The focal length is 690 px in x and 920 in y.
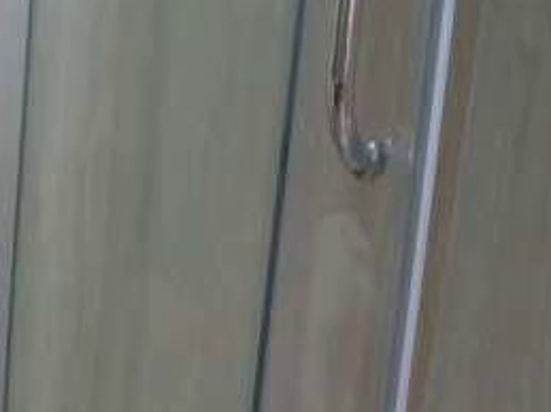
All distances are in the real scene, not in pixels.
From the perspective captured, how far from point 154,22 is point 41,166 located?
18.1cm

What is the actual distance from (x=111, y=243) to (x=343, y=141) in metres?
0.259

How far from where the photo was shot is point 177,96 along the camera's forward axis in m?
0.512

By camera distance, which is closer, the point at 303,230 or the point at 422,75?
the point at 422,75

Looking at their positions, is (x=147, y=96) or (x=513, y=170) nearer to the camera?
(x=147, y=96)

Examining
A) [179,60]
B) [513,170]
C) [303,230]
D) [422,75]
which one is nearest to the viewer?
[422,75]

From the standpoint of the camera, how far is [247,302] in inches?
17.23

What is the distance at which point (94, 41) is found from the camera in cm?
60.2

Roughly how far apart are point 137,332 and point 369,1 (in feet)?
0.891

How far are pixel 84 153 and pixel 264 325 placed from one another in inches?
10.32

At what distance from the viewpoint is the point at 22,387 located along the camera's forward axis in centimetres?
66.4

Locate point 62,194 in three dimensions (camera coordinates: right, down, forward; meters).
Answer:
(-0.196, -0.008, 0.627)

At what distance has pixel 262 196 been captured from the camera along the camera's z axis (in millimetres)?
433

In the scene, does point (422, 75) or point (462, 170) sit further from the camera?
point (462, 170)

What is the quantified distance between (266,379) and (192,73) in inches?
7.07

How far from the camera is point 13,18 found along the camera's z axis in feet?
2.145

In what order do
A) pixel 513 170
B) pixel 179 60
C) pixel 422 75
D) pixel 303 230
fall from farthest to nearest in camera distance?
1. pixel 513 170
2. pixel 179 60
3. pixel 303 230
4. pixel 422 75

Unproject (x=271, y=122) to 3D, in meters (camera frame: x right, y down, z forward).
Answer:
(-0.004, -0.038, 0.431)

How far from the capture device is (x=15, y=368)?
66.9 centimetres

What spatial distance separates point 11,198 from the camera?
0.663m

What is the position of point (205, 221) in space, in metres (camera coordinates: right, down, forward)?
(-0.050, 0.009, 0.478)

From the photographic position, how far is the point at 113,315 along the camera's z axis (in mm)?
560

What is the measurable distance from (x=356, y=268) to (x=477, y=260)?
0.796 metres
